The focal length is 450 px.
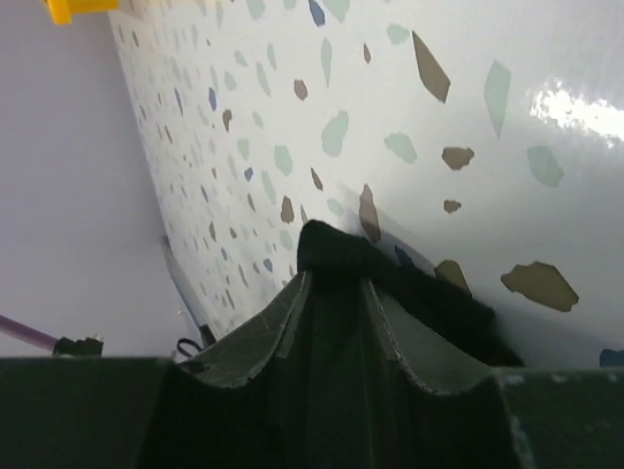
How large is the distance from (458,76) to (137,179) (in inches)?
24.22

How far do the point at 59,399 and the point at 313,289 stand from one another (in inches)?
4.09

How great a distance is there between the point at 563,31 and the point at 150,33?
35.6 centimetres

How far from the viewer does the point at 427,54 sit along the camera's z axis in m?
0.11

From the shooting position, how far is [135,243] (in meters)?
0.70

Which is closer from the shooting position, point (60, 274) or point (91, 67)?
point (91, 67)

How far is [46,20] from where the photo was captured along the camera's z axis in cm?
51.2

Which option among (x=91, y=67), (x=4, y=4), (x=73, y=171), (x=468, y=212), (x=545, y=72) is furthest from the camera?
(x=73, y=171)

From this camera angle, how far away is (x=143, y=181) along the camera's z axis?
653 mm

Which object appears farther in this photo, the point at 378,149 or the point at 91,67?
the point at 91,67

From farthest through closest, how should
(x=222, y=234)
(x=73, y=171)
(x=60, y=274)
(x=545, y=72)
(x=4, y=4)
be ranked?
(x=60, y=274)
(x=73, y=171)
(x=4, y=4)
(x=222, y=234)
(x=545, y=72)

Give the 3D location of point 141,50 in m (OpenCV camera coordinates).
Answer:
(-0.154, -0.166, 0.412)

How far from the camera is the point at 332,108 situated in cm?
15.4

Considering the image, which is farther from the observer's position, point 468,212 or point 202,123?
point 202,123

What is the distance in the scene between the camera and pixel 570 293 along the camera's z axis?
9.2 centimetres

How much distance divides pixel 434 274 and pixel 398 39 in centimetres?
6.6

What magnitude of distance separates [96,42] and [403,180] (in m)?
0.54

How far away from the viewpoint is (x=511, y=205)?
9.9cm

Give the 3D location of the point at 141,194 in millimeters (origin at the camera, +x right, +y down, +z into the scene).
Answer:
(-244, -58, 661)

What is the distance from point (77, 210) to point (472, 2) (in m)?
0.65

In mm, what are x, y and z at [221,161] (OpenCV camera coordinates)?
(-58, -47, 296)

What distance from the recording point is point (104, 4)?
0.34m

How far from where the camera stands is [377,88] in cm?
12.8
